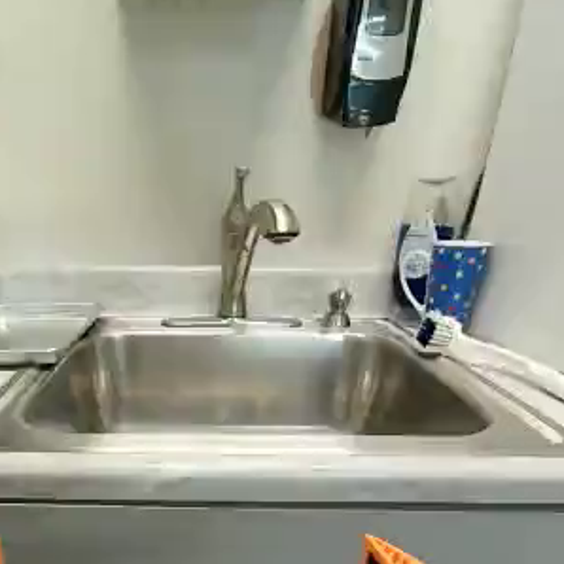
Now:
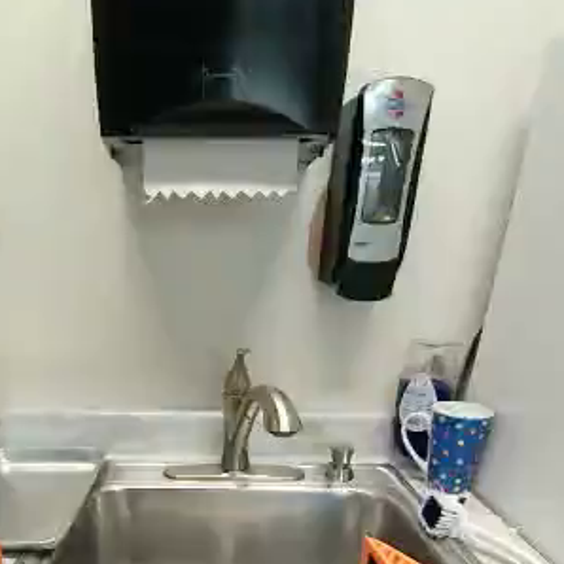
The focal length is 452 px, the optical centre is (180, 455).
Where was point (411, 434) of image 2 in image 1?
[410, 281]
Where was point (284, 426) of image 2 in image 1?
[282, 227]
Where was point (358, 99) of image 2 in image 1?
out of view
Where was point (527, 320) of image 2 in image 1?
[529, 139]
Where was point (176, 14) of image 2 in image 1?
out of view
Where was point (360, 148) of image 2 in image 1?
out of view
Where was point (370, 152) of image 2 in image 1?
out of view
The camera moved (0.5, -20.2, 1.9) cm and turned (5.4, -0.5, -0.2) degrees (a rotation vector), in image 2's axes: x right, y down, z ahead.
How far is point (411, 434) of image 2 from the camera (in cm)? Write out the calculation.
Match in image 1: (410, 281)
Lens distortion: small
With the camera's turn undone = (410, 281) rotated by (-5.4, 0.5, 0.2) degrees = (408, 328)
Disparity in y = 328 - 434 = -106 px
Pixels from centre = 328 - 455 = -127 px
Depth = (focal length * move down - pixels from centre * move ahead) / disparity = (452 * (-20.2) - (-127) * 1.9) / (-106) = (-9130.4 - (-241.3)) / (-106) = -8889.1 / (-106) = 83.9 cm
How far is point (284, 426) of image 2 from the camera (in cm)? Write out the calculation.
Match in image 1: (282, 227)
Lens distortion: small
With the camera's turn undone = (282, 227) rotated by (-5.4, 0.5, 0.2) degrees = (283, 278)
Disparity in y = 278 - 426 = -148 px
Pixels from centre = 278 - 455 = -177 px
Depth = (focal length * move down - pixels from centre * move ahead) / disparity = (452 * (-20.2) - (-177) * 1.9) / (-148) = (-9130.4 - (-336.3)) / (-148) = -8794.1 / (-148) = 59.4 cm
